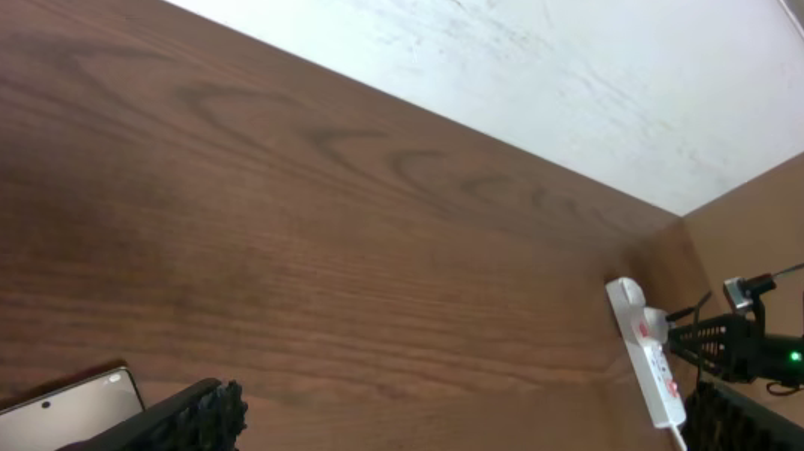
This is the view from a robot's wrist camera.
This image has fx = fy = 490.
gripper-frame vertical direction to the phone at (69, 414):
down
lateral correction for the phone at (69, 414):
left
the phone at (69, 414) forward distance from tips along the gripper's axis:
4 in
